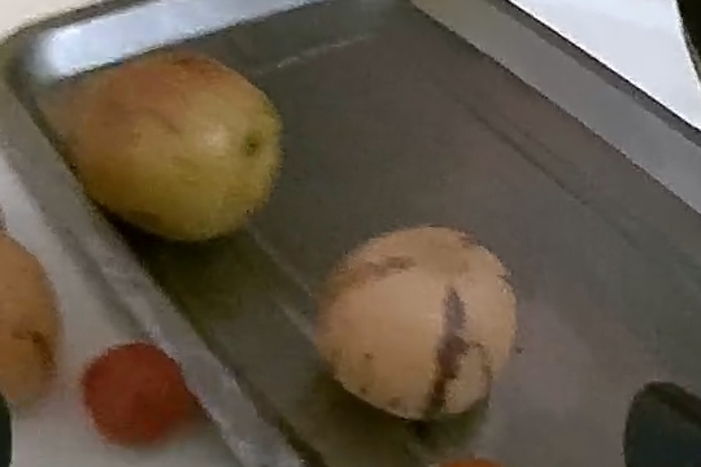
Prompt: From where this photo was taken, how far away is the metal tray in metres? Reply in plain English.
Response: Seen from the camera, the metal tray lies at a depth of 0.346 m.

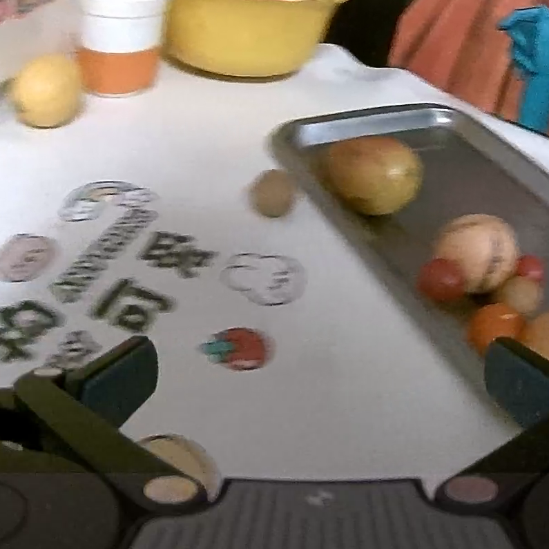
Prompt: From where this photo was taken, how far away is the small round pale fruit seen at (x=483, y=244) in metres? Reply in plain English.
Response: Seen from the camera, the small round pale fruit seen at (x=483, y=244) lies at a depth of 0.272 m.

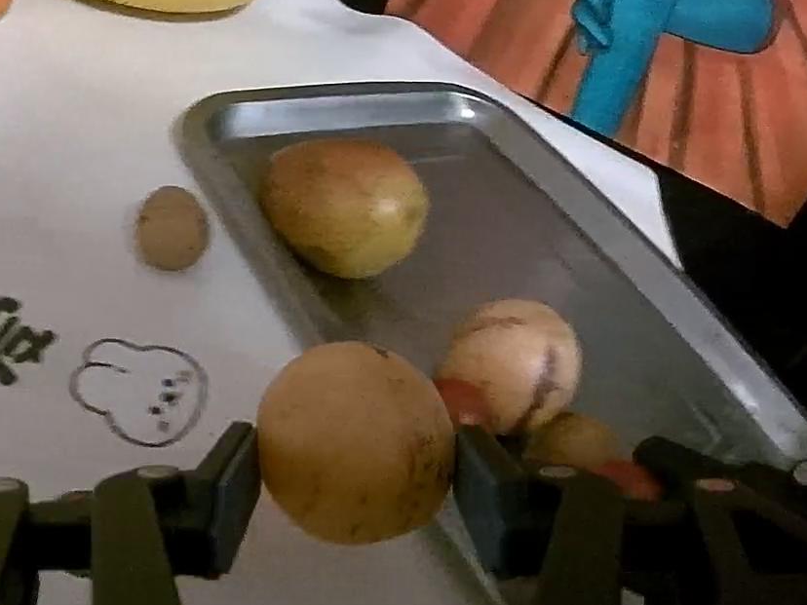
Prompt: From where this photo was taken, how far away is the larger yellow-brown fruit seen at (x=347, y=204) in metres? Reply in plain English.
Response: Seen from the camera, the larger yellow-brown fruit seen at (x=347, y=204) lies at a depth of 0.249 m.

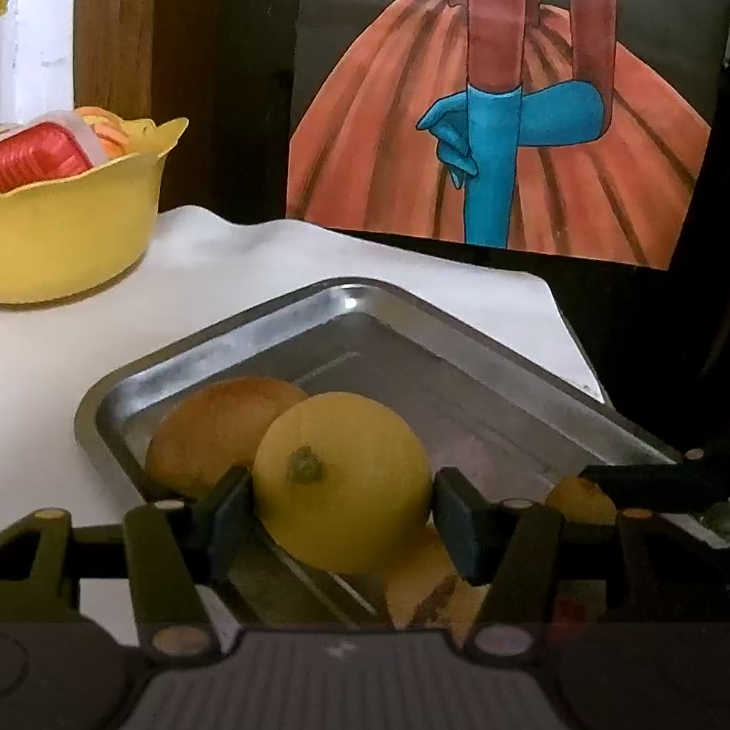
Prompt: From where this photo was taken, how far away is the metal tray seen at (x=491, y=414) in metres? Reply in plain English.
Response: Seen from the camera, the metal tray seen at (x=491, y=414) lies at a depth of 0.265 m.

